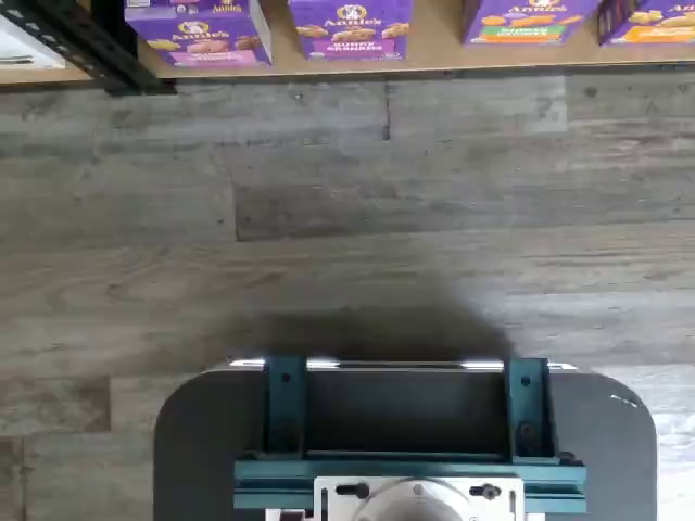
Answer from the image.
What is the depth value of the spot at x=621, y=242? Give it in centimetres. 97.7cm.
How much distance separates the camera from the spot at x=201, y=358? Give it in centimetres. 99.3cm.
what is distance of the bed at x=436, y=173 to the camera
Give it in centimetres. I'd need a view that shows the bed, and this one doesn't.
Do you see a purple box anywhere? Yes.
